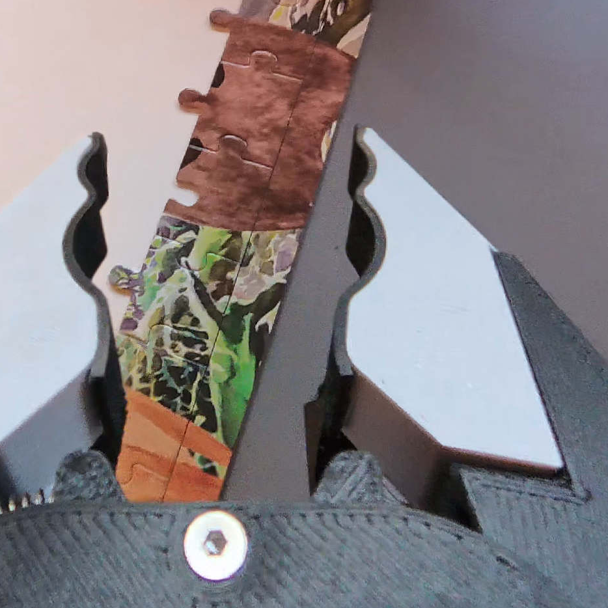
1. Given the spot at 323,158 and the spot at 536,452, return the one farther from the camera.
The spot at 323,158.
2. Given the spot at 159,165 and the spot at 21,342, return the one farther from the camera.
The spot at 159,165.
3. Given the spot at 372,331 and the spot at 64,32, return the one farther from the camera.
The spot at 64,32.
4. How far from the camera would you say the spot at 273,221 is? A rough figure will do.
17 cm.
